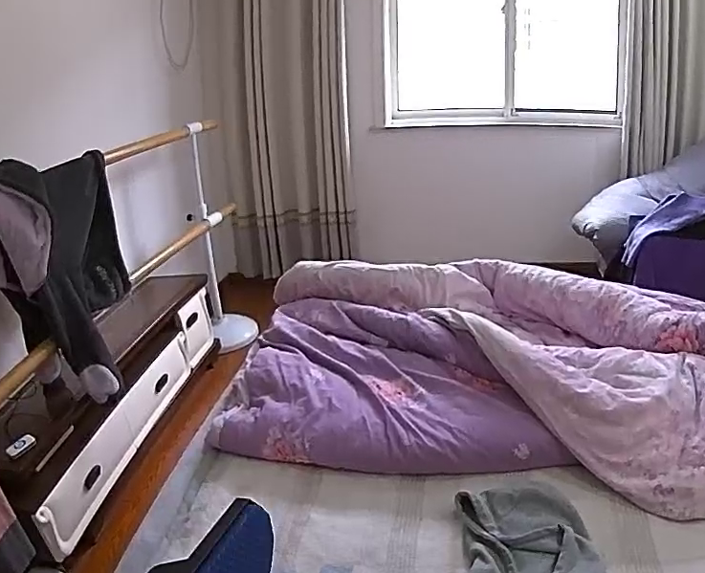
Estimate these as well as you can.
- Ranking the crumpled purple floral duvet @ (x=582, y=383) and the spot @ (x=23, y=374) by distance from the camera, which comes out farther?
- the spot @ (x=23, y=374)
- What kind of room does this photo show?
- It shows a bedroom with bedding spread out near a window.
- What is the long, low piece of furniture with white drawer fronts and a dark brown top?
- A low drawer cabinet
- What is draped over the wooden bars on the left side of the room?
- Dark grey clothing is draped over the wooden bars.
